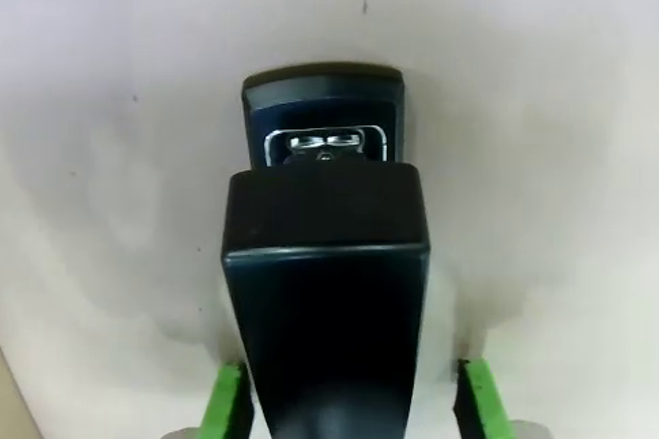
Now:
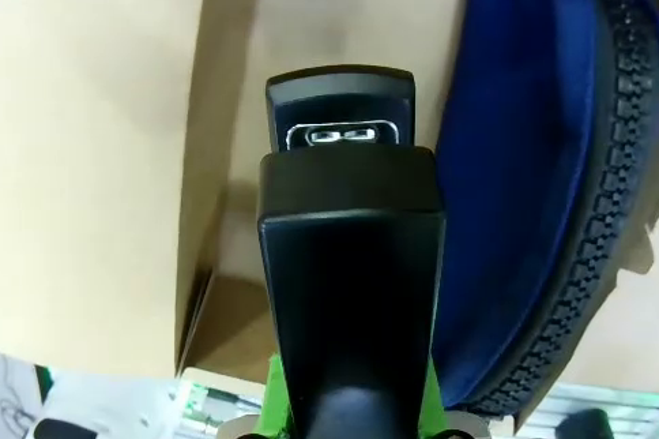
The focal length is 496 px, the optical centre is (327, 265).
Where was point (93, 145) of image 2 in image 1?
out of view
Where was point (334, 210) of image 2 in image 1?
moved
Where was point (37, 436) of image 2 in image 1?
out of view
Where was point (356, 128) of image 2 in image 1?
moved
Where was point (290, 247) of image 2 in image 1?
on the gripper
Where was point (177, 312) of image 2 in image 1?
out of view
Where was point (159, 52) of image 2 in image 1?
out of view
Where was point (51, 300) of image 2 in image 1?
out of view
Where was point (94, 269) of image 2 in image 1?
out of view
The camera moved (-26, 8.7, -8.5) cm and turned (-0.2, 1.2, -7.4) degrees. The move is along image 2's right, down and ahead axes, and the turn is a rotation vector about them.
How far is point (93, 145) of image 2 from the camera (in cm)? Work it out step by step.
Same point in image 1: out of view, so can't triangulate
Depth by eye ~ 15.9 cm
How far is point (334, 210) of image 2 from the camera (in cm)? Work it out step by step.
Same point in image 1: it moved, so can't triangulate
Depth by eye ~ 8.4 cm
